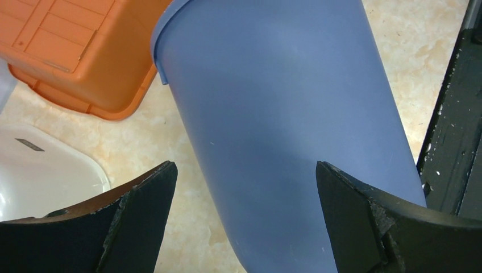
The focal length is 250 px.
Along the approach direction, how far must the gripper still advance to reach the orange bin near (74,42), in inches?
It's 9.4 in.
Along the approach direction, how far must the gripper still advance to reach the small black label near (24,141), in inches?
It's 6.2 in.
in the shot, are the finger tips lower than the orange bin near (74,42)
Yes.
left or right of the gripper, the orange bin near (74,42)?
Going by the photo, left.
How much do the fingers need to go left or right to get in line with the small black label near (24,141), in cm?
For the small black label near (24,141): 34.6 cm left.
